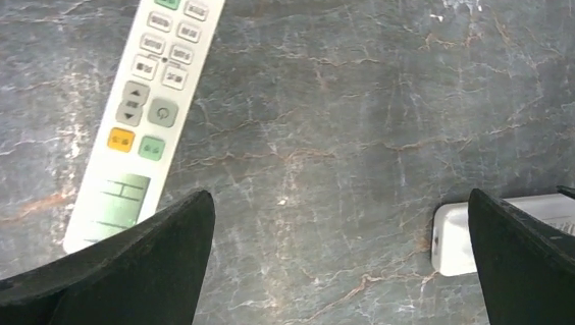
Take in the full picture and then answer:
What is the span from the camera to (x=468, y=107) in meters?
0.28

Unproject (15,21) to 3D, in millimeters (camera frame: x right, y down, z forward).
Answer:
(-123, -64, 215)

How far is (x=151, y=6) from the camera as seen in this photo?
209 mm

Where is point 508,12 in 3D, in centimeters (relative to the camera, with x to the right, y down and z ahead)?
(15.0, -10.2, 27.9)

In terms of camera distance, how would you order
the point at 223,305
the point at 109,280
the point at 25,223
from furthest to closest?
the point at 223,305
the point at 25,223
the point at 109,280

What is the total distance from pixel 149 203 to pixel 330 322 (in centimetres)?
14.2

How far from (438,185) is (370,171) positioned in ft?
0.18

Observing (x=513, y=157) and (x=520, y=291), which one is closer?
(x=520, y=291)

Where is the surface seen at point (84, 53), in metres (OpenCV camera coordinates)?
(-0.097, -0.053, 0.224)

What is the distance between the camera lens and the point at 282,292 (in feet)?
0.91

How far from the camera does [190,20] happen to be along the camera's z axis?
215 millimetres

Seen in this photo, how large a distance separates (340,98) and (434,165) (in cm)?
8.3

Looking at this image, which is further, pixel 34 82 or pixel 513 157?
pixel 513 157

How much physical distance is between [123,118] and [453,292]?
24.8cm

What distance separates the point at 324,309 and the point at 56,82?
0.20 meters

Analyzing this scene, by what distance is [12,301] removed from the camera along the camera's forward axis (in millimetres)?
70

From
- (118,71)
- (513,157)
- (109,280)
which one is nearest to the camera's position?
(109,280)

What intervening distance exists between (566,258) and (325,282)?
21.1cm

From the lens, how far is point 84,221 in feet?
0.73

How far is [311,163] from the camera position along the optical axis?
265 mm

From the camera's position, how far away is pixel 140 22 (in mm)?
209

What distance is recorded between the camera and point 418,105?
27.5 cm

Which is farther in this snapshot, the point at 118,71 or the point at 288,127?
the point at 288,127
